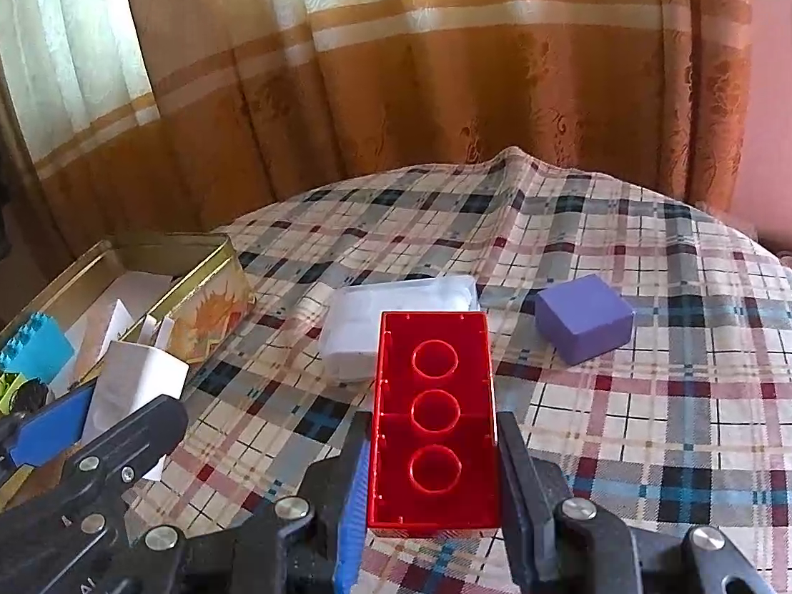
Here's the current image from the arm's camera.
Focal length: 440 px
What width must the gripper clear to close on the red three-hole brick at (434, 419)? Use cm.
3.2 cm.
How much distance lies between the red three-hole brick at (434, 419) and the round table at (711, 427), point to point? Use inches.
4.9 in.
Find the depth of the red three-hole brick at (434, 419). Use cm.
11.3 cm.
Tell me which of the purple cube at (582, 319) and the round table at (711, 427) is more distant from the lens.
The purple cube.
